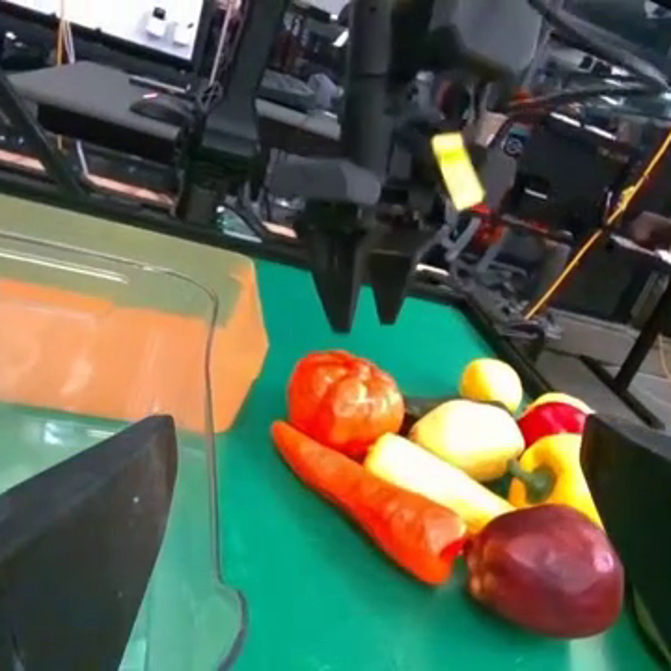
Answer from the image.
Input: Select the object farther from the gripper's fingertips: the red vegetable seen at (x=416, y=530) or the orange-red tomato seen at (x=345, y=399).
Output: The orange-red tomato
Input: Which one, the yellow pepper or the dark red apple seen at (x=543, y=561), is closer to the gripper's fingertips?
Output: The dark red apple
